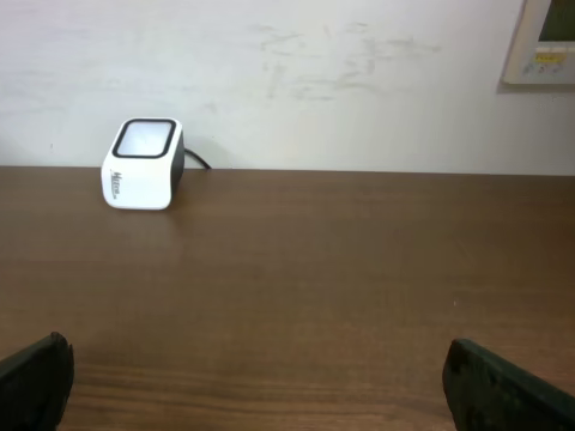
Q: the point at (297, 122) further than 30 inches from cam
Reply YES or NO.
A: NO
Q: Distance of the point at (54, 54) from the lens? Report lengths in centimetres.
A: 53.1 centimetres
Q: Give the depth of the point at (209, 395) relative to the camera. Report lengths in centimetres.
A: 27.3 centimetres
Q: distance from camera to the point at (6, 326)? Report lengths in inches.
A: 12.3 inches
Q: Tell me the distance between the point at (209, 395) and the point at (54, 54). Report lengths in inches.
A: 20.7 inches
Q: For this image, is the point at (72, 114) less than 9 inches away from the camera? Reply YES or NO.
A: NO
